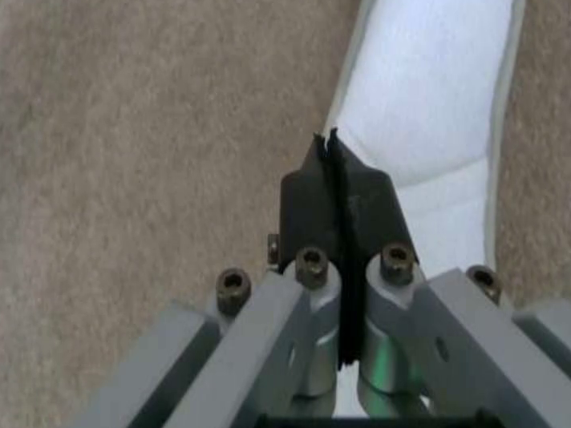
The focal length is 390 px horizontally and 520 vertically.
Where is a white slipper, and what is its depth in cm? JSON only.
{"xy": [419, 104], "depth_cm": 20.2}
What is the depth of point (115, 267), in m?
0.261
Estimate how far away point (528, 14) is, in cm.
22.5
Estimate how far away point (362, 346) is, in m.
0.099
